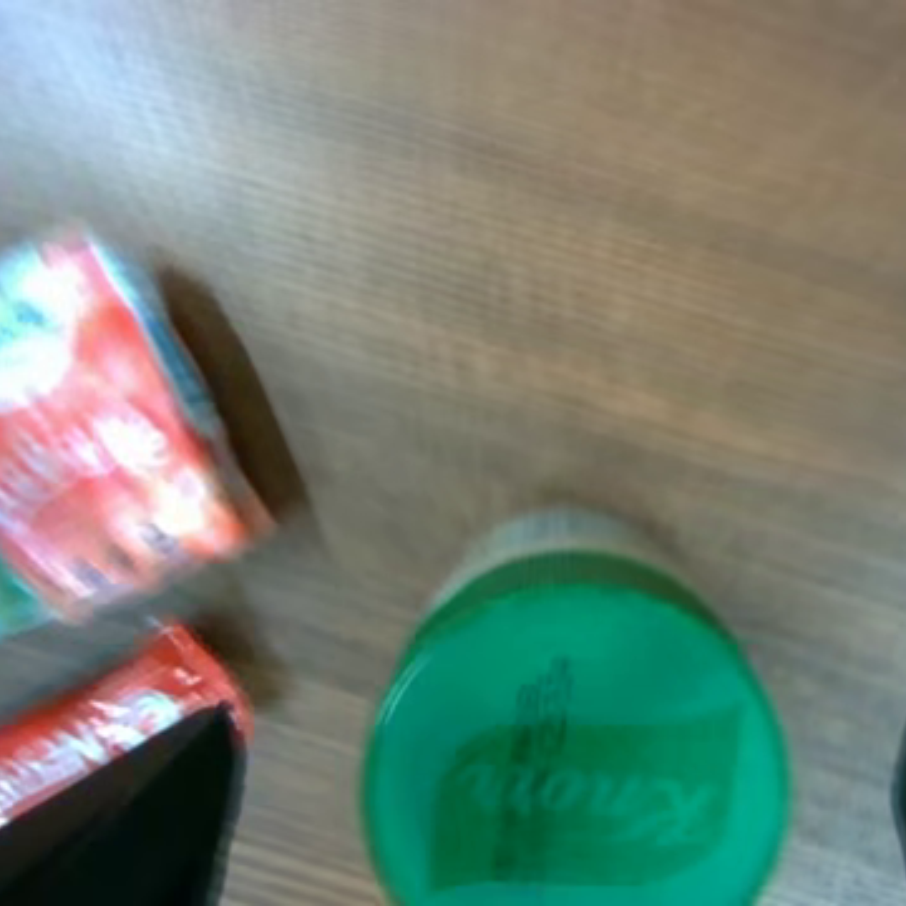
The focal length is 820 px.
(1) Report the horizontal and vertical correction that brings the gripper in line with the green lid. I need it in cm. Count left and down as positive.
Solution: -0.2, 2.0
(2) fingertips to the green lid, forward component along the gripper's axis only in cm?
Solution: 1.6
